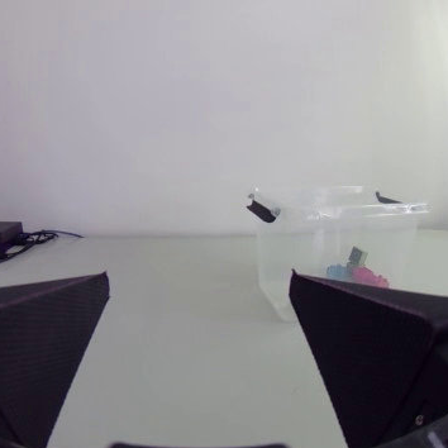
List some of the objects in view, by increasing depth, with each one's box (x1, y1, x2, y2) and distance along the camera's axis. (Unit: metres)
- clear plastic bin: [248, 186, 428, 321], 0.354 m
- blue object: [327, 264, 349, 281], 0.382 m
- pink object: [352, 267, 389, 289], 0.387 m

